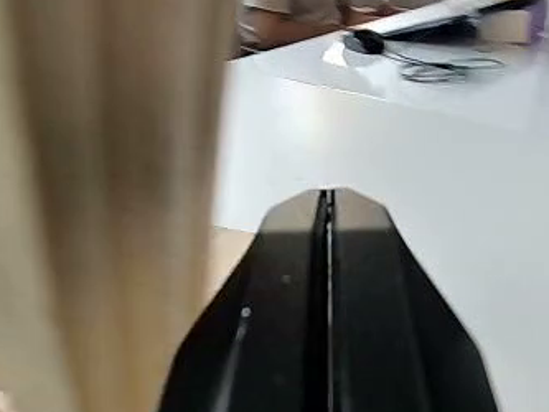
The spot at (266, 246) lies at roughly 7.8 cm from the camera.
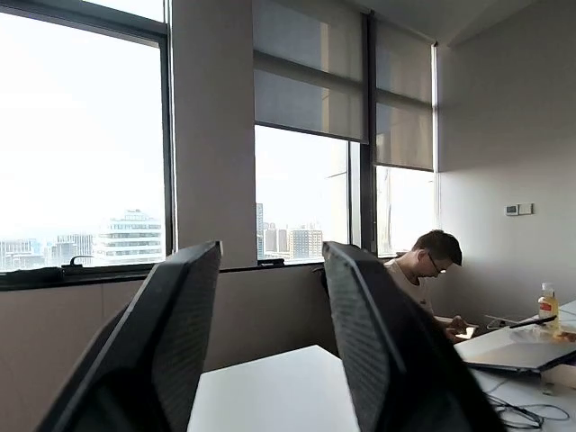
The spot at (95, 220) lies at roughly 145.2 cm from the camera.
